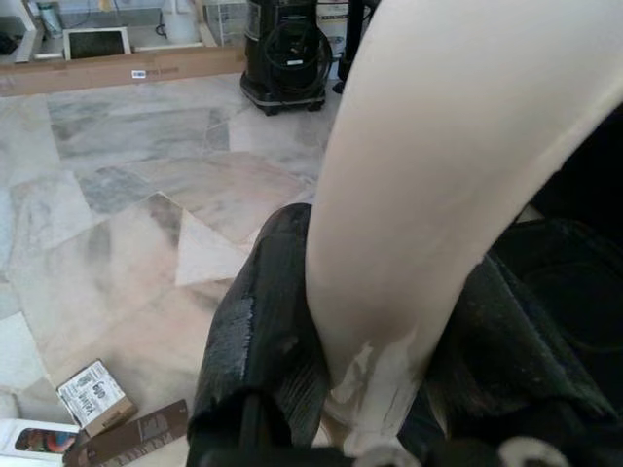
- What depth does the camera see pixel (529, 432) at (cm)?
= 7.8
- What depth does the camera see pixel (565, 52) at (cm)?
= 6.4
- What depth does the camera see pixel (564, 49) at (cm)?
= 6.4
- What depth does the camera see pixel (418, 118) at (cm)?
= 7.7
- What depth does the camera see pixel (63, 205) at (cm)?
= 108.9
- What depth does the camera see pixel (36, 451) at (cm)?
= 64.0
